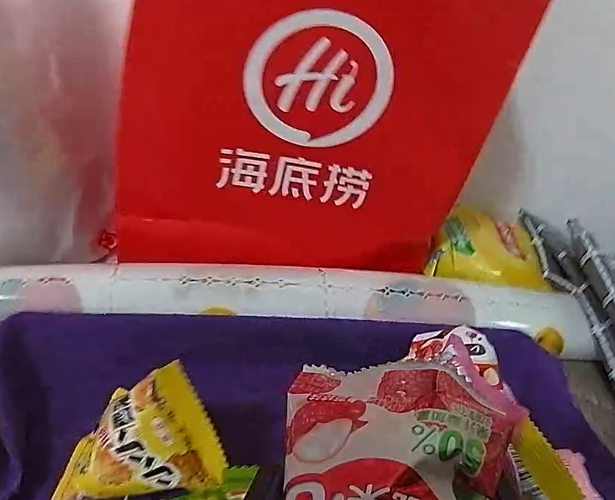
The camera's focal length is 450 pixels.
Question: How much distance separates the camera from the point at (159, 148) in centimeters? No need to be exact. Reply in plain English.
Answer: It's roughly 26 centimeters from the lens.

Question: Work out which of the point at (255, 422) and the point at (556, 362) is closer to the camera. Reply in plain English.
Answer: The point at (255, 422) is closest.

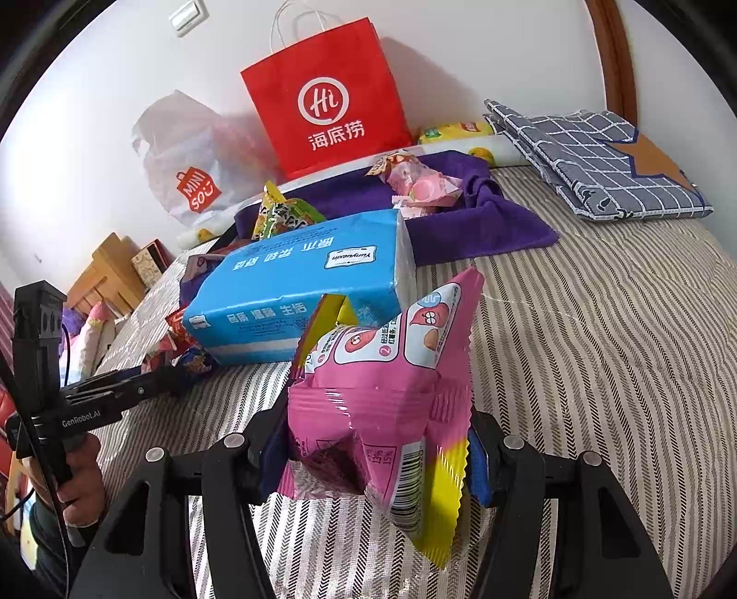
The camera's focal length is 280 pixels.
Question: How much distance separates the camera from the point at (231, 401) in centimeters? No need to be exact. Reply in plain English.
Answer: It's roughly 17 centimeters from the lens.

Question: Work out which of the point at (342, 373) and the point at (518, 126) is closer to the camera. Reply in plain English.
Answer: The point at (342, 373) is closest.

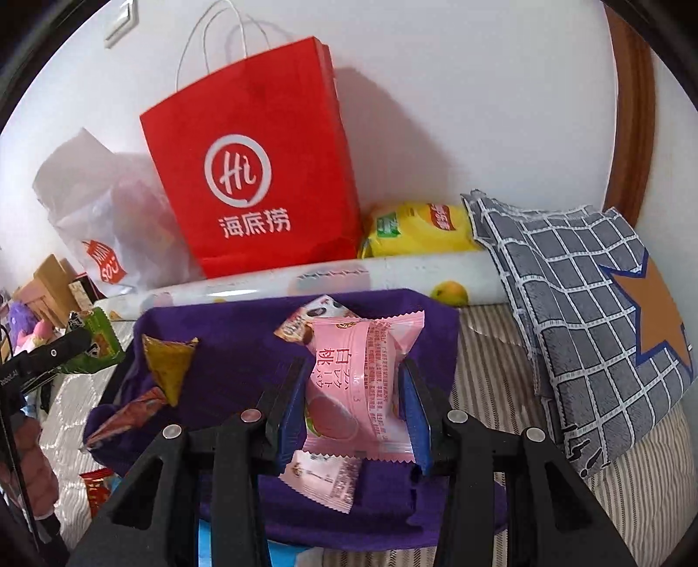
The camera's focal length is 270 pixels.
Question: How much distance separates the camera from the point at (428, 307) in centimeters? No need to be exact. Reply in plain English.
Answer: It's roughly 23 centimeters from the lens.

